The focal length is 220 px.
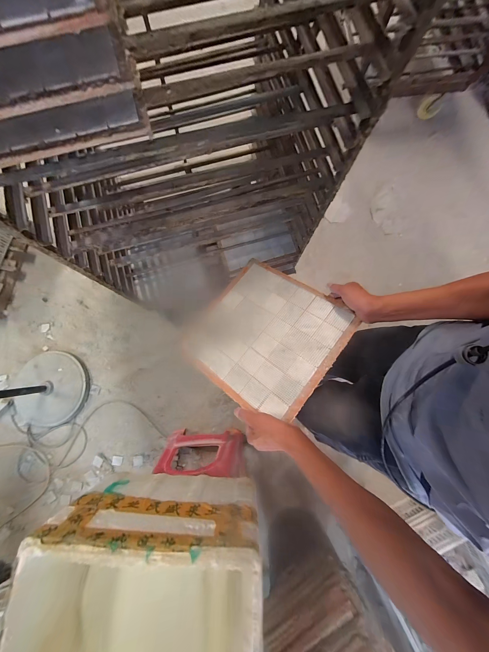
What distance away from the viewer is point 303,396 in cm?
43.7

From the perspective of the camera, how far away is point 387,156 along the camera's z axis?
1.24 meters

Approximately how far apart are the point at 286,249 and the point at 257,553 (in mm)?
876

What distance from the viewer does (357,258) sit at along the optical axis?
47.51 inches

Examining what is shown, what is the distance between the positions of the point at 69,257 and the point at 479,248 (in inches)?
68.04

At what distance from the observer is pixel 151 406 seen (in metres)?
1.05

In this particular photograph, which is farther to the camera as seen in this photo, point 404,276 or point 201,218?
point 404,276

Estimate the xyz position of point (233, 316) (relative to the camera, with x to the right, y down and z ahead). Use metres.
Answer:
(-0.028, -0.023, 0.547)

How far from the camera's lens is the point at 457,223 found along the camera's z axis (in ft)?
3.78

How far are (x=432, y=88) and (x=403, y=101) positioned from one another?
11.9 centimetres

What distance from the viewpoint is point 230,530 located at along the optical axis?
406 mm

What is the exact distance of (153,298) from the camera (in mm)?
949

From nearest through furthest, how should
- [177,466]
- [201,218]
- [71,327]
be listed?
[201,218] → [177,466] → [71,327]

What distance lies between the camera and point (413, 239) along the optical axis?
116.7 cm

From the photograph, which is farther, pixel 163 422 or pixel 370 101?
pixel 163 422

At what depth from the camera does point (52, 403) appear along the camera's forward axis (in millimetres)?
1000

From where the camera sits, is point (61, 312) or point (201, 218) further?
point (61, 312)

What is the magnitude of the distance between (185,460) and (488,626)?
1021 millimetres

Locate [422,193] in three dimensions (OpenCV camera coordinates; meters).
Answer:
(1.008, -0.750, 1.229)

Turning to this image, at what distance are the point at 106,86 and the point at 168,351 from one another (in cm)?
100.0

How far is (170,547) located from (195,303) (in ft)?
2.67

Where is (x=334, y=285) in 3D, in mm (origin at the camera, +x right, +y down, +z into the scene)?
(199, -89, 482)

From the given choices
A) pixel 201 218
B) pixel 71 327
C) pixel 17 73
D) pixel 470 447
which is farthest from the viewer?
pixel 71 327
